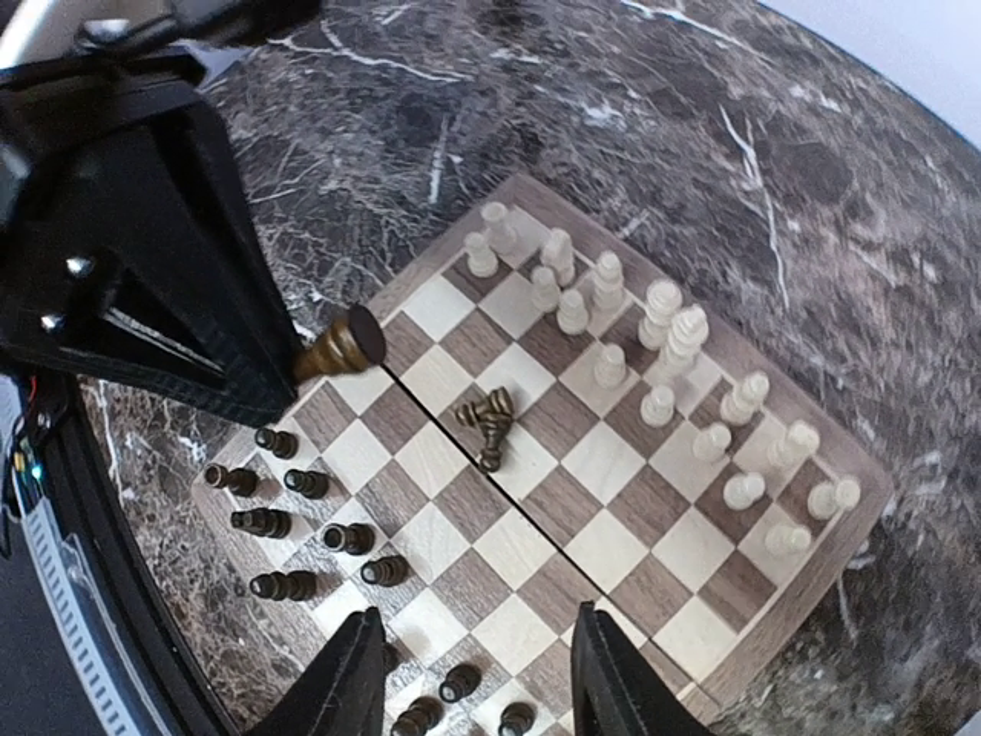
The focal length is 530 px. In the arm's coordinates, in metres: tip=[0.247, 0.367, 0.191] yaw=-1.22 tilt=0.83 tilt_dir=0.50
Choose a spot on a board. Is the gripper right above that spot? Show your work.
Board: at (601, 512)
Spot straight below the gripper: (531, 595)
Offset right in the image: about 0.034 m
Offset up in the image: about 0.039 m
Image right, in the arm's axes = (cos(yaw), sin(yaw)) = (cos(-1.22), sin(-1.22)) = (0.344, -0.939)
Image up, in the arm's axes = (-sin(yaw), cos(yaw)) = (0.939, 0.344)
Move = offset right * image right + offset up * image up = 0.034 * (0.344, -0.939) + 0.039 * (0.939, 0.344) = (0.048, -0.019) m
Goal = tip + move = (0.247, 0.367) + (0.048, -0.019) = (0.295, 0.348) m
Distance to move = sqrt(0.048^2 + (-0.019)^2) = 0.052 m
Lined up (within 0.02 m)? 0.052 >= 0.02, so no
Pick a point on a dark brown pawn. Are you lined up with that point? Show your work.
Dark brown pawn: at (264, 522)
Spot straight below the gripper: (531, 595)
Offset right in the image: about -0.130 m
Offset up in the image: about 0.032 m
Image right, in the arm's axes = (cos(yaw), sin(yaw)) = (cos(-1.22), sin(-1.22)) = (0.344, -0.939)
Image up, in the arm's axes = (-sin(yaw), cos(yaw)) = (0.939, 0.344)
Move = offset right * image right + offset up * image up = -0.130 * (0.344, -0.939) + 0.032 * (0.939, 0.344) = (-0.015, 0.133) m
Goal = tip + move = (0.247, 0.367) + (-0.015, 0.133) = (0.232, 0.500) m
Distance to move = sqrt((-0.015)^2 + 0.133^2) = 0.134 m
Lined up (within 0.02 m)? 0.134 >= 0.02, so no
